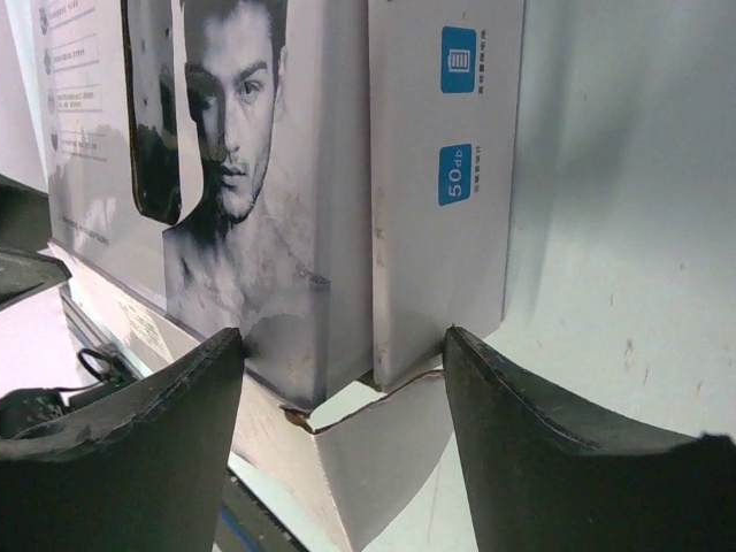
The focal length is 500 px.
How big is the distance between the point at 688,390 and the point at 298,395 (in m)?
0.107

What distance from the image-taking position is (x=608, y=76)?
13.4 cm

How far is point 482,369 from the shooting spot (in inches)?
4.21

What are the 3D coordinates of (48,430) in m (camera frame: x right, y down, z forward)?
(-0.046, 0.022, 0.068)

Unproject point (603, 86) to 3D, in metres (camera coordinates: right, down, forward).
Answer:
(0.063, -0.051, 0.136)

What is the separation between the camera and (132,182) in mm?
185

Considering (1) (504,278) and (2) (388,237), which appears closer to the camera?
(2) (388,237)

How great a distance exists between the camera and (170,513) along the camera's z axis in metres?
0.082

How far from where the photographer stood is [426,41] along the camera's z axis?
0.384ft

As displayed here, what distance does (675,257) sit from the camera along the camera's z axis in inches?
5.26

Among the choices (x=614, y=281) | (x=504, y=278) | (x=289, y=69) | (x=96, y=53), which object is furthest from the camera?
(x=96, y=53)

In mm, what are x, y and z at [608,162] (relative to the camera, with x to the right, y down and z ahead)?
(67, -31, 140)

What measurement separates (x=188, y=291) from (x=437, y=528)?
0.536ft

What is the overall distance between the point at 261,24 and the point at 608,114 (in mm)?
94

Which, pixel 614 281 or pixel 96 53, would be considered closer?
pixel 614 281

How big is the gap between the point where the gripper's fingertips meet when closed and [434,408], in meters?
0.036

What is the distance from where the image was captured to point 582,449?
0.062 meters

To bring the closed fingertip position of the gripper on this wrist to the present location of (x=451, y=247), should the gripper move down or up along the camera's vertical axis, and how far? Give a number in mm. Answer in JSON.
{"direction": "up", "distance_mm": 26}

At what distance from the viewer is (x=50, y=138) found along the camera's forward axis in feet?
0.854

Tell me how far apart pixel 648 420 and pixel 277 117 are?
5.36 inches

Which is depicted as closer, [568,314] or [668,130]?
[668,130]

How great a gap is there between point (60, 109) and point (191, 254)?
0.491 ft

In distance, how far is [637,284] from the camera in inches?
5.60

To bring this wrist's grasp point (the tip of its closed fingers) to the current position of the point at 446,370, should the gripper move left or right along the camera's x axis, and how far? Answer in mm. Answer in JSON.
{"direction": "right", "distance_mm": 29}

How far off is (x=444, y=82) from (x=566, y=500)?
0.098 m

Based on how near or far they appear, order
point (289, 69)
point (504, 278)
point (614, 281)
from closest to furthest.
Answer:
point (289, 69) → point (614, 281) → point (504, 278)

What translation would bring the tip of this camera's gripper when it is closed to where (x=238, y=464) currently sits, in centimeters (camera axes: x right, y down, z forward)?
(-9.8, 13.5, 24.6)
